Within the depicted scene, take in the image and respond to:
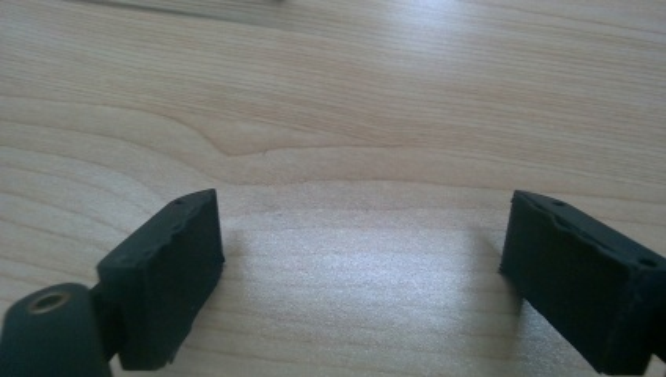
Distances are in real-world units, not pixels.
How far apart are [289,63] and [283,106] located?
2.3 cm

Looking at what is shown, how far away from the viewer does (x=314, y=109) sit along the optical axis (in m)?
0.129

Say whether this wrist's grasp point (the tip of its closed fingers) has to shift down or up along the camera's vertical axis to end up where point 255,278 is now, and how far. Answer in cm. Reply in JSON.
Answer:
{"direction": "down", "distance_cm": 2.0}

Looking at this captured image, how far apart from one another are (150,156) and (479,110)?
0.121m

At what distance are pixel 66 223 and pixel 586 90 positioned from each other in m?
0.192

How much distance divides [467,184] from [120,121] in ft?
0.416

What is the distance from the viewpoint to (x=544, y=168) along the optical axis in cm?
11.6

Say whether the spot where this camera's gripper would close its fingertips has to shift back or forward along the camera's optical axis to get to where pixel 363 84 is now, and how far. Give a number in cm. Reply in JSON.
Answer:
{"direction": "forward", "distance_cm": 2.2}

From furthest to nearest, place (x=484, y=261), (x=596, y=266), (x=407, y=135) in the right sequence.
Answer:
(x=407, y=135)
(x=484, y=261)
(x=596, y=266)

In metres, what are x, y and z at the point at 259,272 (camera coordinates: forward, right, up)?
(0.100, -0.021, -0.025)

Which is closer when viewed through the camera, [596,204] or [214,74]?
[596,204]

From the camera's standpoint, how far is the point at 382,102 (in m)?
0.130

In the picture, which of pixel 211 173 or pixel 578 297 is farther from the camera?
pixel 211 173

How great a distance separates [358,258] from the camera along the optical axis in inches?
4.01

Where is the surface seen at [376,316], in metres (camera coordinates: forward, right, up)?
(0.094, 0.012, -0.036)

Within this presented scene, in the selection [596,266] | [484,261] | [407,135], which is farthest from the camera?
[407,135]

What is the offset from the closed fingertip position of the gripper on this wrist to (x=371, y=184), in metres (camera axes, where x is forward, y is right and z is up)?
(0.001, 0.004, 0.008)

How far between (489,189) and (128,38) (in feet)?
0.525

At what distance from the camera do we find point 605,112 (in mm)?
127

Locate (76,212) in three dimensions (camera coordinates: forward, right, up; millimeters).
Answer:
(109, -82, -8)

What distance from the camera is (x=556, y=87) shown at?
5.26 inches

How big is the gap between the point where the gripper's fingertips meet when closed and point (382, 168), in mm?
16

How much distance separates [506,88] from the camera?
133 millimetres

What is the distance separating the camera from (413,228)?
0.349 ft

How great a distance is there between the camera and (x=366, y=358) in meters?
0.089

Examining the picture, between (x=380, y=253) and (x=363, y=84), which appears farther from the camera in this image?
(x=363, y=84)

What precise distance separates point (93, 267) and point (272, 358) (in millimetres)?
60
